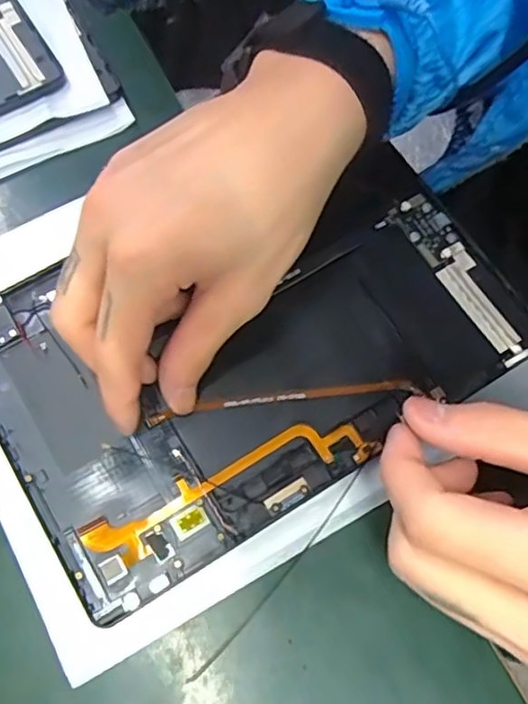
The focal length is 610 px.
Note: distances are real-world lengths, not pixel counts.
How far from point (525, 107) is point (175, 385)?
7.97 inches

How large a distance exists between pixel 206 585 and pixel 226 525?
1.00 inches

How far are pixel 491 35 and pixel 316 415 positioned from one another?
17.3cm

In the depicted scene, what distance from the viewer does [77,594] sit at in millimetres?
235

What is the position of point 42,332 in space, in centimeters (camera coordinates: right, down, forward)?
(-10.3, -0.9, 27.7)

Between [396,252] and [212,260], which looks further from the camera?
[396,252]

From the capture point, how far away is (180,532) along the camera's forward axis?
249 millimetres

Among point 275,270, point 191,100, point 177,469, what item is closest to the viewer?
point 275,270

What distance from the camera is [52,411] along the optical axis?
26.7 cm

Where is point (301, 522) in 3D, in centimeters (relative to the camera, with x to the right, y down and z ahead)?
(1.6, 7.3, 25.5)

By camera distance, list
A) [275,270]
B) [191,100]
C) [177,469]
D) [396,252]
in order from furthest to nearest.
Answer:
1. [191,100]
2. [396,252]
3. [177,469]
4. [275,270]

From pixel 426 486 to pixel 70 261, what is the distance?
150mm

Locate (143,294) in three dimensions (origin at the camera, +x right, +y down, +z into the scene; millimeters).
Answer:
(-42, -20, 211)

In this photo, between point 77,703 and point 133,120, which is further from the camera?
point 133,120

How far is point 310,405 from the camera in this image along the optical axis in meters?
0.275

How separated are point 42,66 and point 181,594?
0.918ft

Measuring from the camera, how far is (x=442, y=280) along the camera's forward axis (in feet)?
0.987

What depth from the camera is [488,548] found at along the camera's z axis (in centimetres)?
17.6

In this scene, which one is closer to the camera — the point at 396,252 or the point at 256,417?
the point at 256,417

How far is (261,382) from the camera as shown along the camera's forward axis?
277mm

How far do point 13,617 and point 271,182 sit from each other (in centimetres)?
20.0

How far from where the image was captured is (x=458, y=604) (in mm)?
192

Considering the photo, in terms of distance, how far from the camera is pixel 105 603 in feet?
0.772
